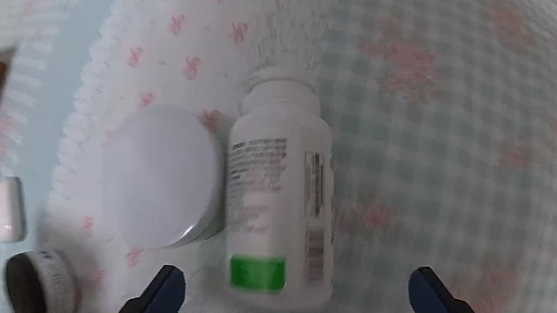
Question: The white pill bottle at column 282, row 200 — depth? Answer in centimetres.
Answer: roughly 11.6 cm

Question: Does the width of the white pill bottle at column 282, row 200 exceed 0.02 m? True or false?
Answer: true

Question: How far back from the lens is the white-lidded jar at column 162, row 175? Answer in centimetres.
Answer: roughly 11.9 cm

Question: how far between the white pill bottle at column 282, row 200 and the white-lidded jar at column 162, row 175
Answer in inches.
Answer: roughly 2.2 in

